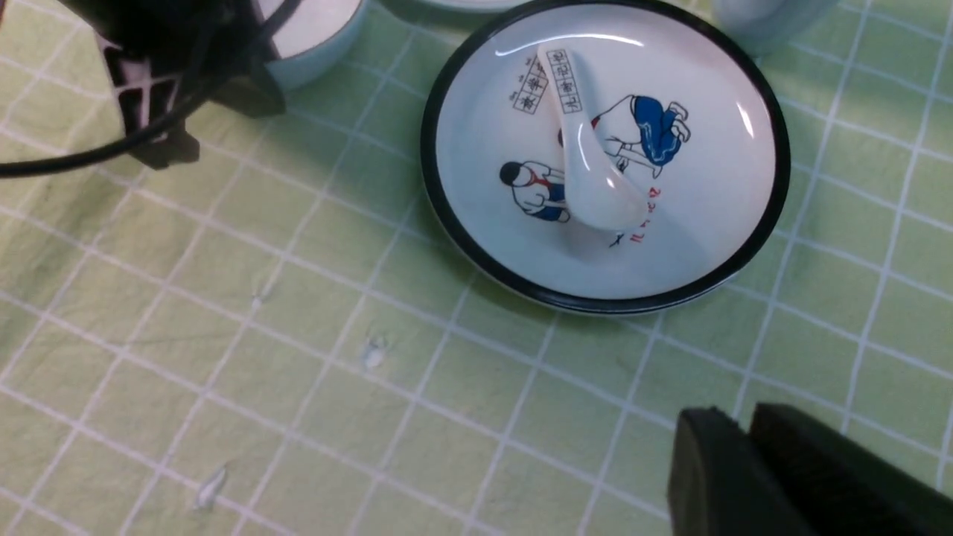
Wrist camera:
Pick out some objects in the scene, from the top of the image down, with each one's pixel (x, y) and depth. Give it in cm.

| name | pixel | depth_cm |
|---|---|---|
| white bowl | [319, 33] | 37.9 |
| white plate | [683, 112] | 37.2 |
| white spoon | [598, 196] | 34.0 |

